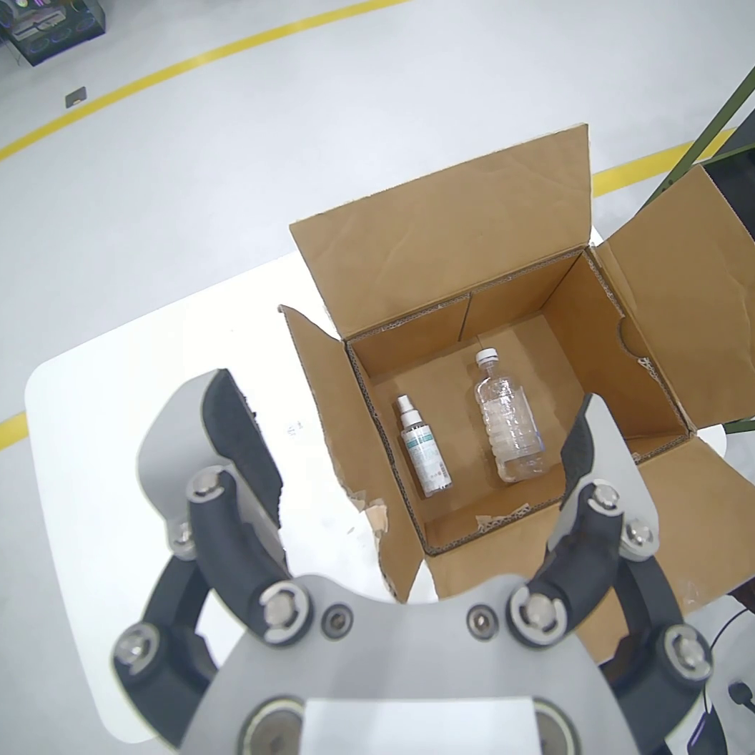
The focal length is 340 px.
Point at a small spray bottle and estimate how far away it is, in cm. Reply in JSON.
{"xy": [417, 439], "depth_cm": 46.2}
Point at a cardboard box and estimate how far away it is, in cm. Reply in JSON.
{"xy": [675, 321], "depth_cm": 34.2}
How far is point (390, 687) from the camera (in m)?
0.046
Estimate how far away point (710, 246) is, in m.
0.301
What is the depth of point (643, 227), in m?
0.343
